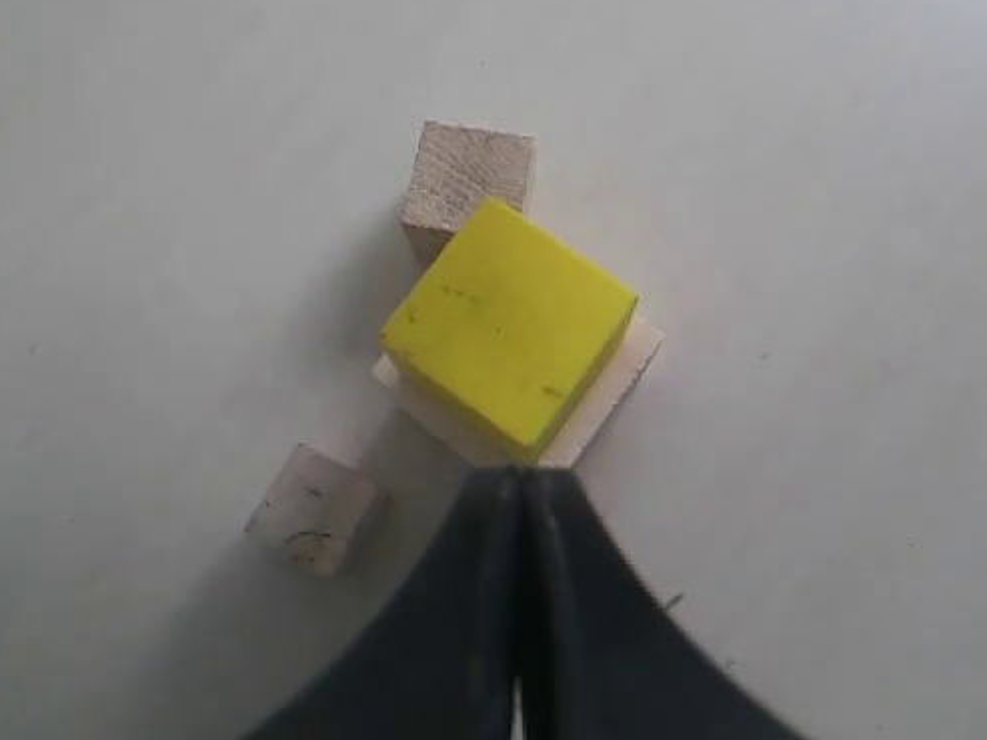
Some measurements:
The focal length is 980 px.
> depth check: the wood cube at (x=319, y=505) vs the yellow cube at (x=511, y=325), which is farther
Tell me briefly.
the wood cube
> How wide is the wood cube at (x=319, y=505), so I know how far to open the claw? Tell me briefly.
Probably around 1.6 inches.
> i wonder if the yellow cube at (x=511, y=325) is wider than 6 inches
No
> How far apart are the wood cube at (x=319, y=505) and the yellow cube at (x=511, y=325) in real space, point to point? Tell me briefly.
Looks like 5.4 inches.
